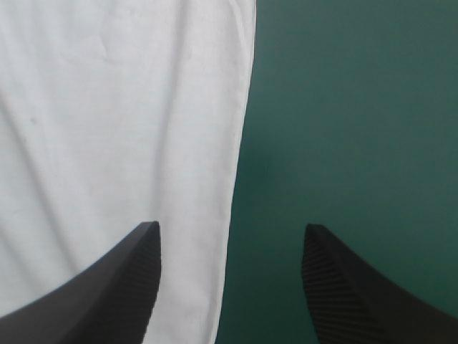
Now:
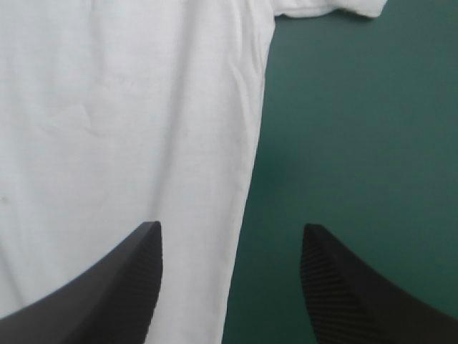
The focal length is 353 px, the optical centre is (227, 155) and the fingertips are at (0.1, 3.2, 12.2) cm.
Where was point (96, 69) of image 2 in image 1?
[109, 3]
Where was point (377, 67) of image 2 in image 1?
out of view
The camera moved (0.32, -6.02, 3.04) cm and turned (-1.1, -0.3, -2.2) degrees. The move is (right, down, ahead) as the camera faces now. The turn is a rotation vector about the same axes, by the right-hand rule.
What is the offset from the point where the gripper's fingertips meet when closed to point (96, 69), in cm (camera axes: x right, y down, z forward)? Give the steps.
Match in image 1: (109, 3)
Lens distortion: small
Without the rotation = (109, 3) rotated by (1.1, 0.3, 2.2) degrees = (116, -9)
Parallax in y = -9 - 69 = -78 px
Pixels from centre = -9 - 155 = -164 px
Depth = (focal length * move down - pixels from centre * move ahead) / parallax = (353 * (-6.02) - (-164) * 3.04) / (-78) = (-2125.06 - (-498.56)) / (-78) = -1626.5 / (-78) = 20.9 cm
Right of the camera = (x - centre x) * depth / focal length = (96 - 227) * 20.9 / 353 = -7.8 cm
Down from the camera = (y - centre y) * depth / focal length = (69 - 155) * 20.9 / 353 = -5.1 cm
Offset = (right, down, depth) - fingertips = (-7.8, -5.1, 20.9) - (0.1, 3.2, 12.2) = (-7.9, -8.3, 8.7) cm
Between the fingers? no
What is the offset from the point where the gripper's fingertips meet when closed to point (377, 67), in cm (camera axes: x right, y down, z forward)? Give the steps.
Match in image 1: out of view, so can't triangulate
Depth by eye: about 21.1 cm
Right of the camera = (x - centre x) * depth / focal length = (377 - 227) * 21.1 / 353 = 9.0 cm
Down from the camera = (y - centre y) * depth / focal length = (67 - 155) * 21.1 / 353 = -5.3 cm
Offset = (right, down, depth) - fingertips = (9.0, -5.3, 21.1) - (0.1, 3.2, 12.2) = (8.9, -8.5, 8.9) cm
Between the fingers? no
